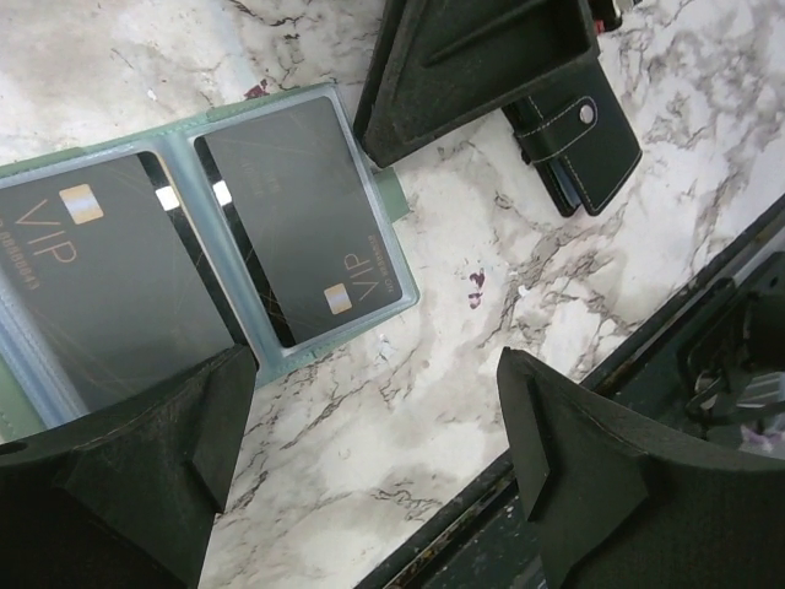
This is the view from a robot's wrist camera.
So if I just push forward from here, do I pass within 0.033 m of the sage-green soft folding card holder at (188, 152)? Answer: no
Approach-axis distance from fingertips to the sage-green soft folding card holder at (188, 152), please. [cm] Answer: 6.4 cm forward.
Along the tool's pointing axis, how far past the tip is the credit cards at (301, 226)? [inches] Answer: Still 2.3 in.
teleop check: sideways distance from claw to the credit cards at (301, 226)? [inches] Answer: My estimate is 1.2 in to the left.
